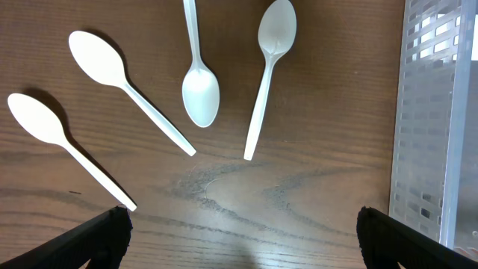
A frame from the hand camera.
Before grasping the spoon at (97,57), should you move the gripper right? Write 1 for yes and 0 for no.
0
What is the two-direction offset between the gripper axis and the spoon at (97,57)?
left by 0.146 m and up by 0.035 m
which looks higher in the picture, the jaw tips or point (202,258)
the jaw tips
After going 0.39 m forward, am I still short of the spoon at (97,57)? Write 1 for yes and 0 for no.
0
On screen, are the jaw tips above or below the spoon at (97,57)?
below
